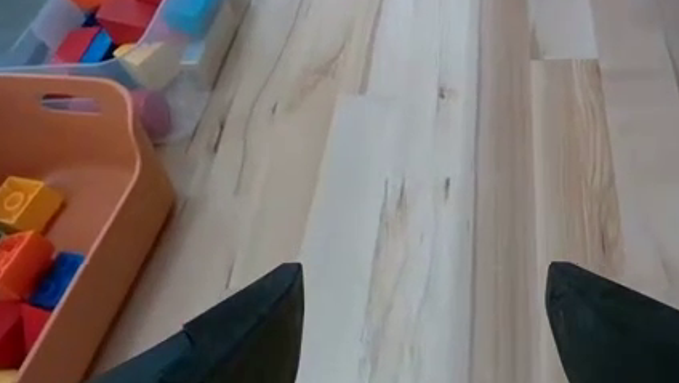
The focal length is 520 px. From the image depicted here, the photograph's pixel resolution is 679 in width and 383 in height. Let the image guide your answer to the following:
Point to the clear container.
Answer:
(23, 58)

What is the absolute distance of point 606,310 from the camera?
0.079 m

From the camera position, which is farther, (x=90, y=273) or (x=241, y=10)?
(x=241, y=10)

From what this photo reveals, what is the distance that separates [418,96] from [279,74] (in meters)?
0.110

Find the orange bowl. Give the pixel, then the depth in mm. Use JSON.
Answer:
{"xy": [84, 186], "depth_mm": 365}

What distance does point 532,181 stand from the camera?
0.290 metres

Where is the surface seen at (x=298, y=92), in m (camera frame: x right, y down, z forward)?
(-0.029, -0.071, 0.378)

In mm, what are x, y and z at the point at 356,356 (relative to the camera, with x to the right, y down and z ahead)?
(9, 82, 258)

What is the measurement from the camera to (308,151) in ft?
1.125

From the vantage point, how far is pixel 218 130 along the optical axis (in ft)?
1.225

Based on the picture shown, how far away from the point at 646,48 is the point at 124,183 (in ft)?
1.172

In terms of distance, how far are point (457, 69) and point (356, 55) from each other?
7.7cm

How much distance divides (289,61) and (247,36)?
0.181 feet

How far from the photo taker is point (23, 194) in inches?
13.51

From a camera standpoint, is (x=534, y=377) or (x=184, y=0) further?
(x=184, y=0)

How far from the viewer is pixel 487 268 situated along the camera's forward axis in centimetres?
26.7

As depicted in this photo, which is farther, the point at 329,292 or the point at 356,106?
the point at 356,106

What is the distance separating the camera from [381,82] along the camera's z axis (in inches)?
14.32

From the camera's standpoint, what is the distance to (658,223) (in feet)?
0.847
